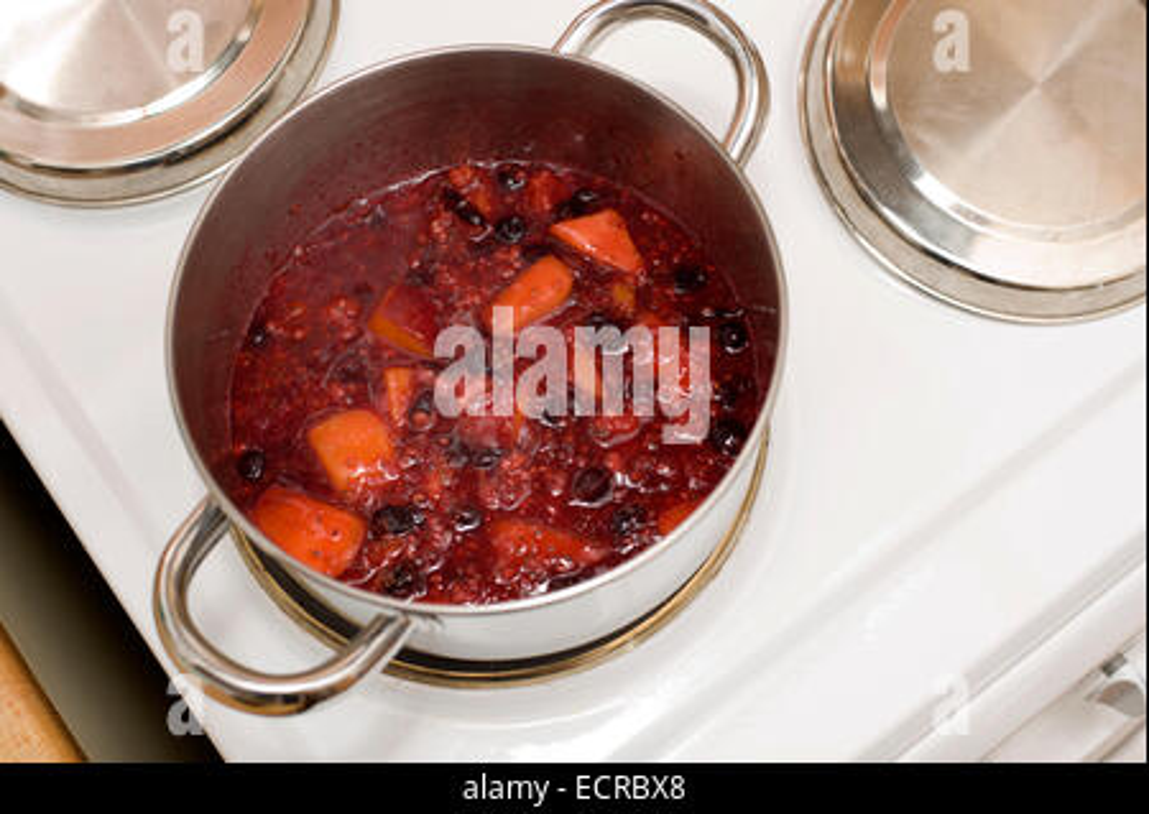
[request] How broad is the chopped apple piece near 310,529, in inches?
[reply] 1.0
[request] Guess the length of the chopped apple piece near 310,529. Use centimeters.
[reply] 4.4
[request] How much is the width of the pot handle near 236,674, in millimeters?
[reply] 79
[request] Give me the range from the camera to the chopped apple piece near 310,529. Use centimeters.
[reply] 73.8
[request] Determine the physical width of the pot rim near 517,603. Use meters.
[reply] 0.221
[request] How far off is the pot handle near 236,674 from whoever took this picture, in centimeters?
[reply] 66.0
